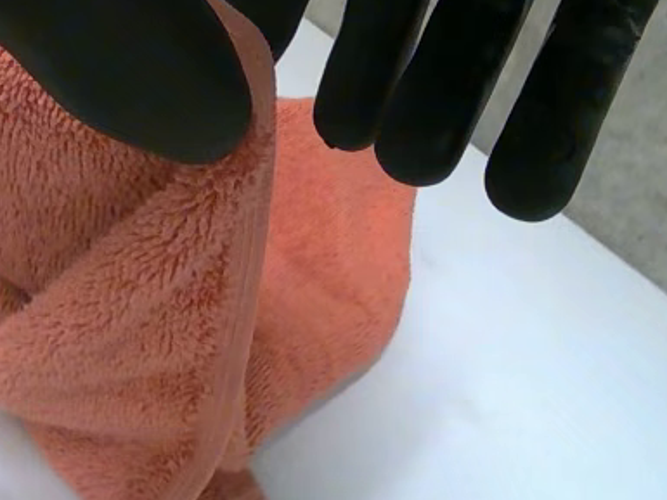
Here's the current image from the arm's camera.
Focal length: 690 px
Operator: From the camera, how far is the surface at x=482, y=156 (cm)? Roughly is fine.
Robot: ~64 centimeters
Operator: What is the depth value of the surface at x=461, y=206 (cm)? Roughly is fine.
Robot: ~52 centimeters
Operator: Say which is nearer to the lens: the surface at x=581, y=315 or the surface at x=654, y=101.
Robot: The surface at x=581, y=315
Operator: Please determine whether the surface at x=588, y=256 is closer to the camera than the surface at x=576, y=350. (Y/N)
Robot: N
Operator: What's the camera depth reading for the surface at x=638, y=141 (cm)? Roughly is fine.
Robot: ~59 centimeters
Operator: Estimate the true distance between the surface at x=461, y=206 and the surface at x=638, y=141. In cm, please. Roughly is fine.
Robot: ~19 centimeters
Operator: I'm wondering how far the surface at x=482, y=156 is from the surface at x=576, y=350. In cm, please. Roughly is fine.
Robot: ~25 centimeters
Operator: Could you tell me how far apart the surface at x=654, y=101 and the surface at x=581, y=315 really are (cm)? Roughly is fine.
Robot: ~22 centimeters
